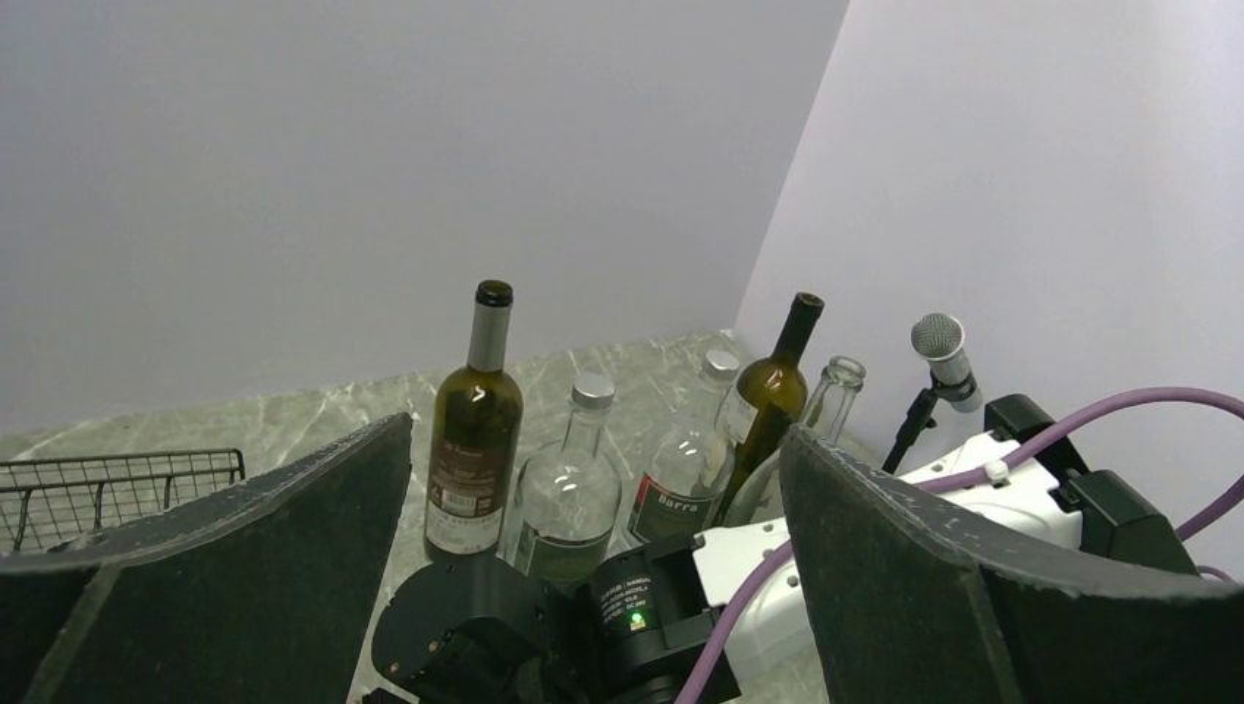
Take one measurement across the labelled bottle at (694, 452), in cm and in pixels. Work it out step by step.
Physical size: about 8.2 cm
Opposite edges: (646, 441), (729, 460)
Size in pixels = sqrt((729 - 646)^2 + (460 - 441)^2) = 85 px
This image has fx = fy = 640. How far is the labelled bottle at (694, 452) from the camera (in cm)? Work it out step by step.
Depth = focal length * physical size / size in pixels = 640 * 8.2 / 85 = 61.7 cm
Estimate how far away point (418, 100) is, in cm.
67.7
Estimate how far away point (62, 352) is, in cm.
62.2
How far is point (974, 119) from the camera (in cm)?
81.5
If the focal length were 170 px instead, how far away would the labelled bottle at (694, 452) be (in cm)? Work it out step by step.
Depth = focal length * physical size / size in pixels = 170 * 8.2 / 85 = 16.4 cm
